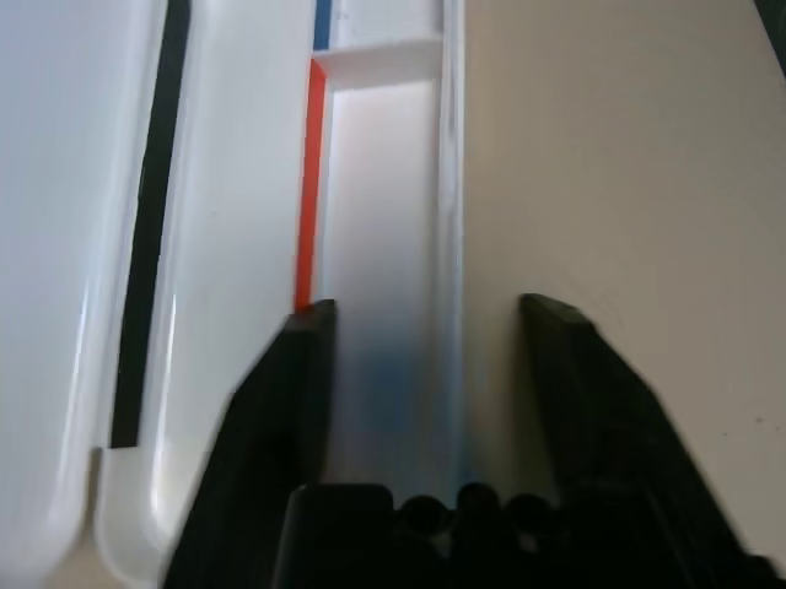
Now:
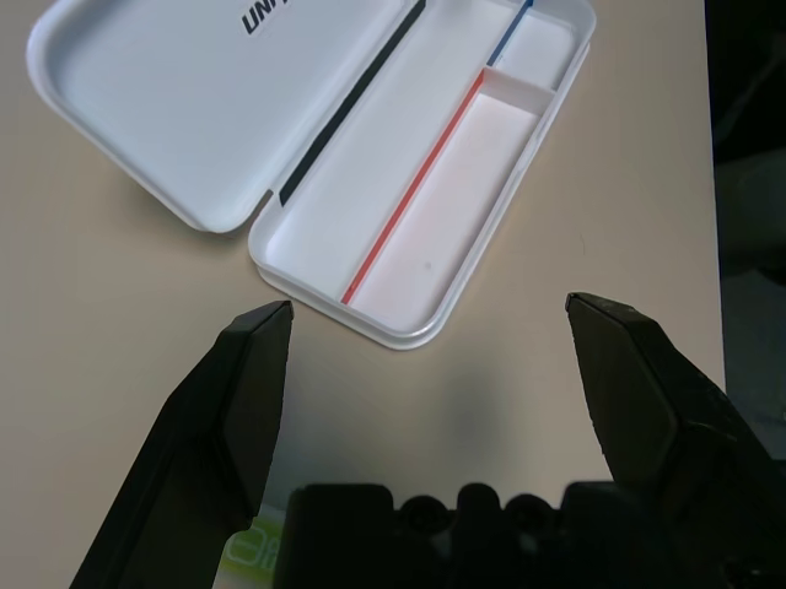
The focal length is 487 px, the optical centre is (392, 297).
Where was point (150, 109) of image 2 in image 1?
out of view
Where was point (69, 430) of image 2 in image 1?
out of view
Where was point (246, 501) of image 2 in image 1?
on the gripper
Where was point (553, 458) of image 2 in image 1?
out of view
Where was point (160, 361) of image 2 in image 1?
out of view
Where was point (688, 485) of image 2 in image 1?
on the gripper
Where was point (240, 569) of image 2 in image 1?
out of view
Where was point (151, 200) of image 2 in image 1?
out of view
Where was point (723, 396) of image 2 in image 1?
on the gripper
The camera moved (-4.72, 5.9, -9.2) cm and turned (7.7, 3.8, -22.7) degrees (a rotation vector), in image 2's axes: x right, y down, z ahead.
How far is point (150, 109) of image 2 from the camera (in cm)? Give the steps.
Match in image 1: out of view, so can't triangulate
Depth by eye ≈ 16.4 cm
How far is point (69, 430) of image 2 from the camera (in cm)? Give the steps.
Match in image 1: out of view, so can't triangulate
Depth by eye ≈ 17.6 cm
